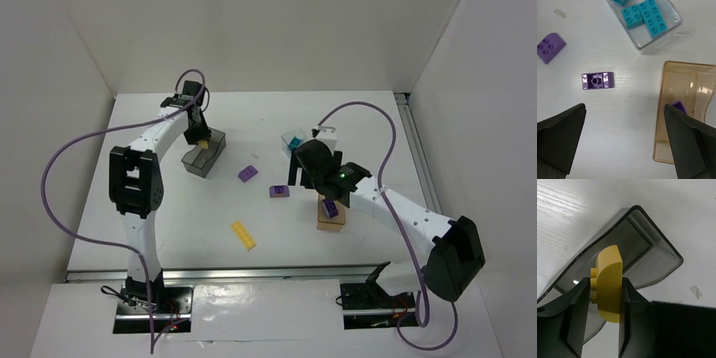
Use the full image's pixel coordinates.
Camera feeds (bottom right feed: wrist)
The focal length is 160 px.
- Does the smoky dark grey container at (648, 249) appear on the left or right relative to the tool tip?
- It's right for the smoky dark grey container at (648, 249).
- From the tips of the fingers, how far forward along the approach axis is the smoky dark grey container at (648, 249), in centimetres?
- 7.5 cm in the pointing direction.
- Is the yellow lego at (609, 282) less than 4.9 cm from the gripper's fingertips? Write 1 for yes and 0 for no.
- 1
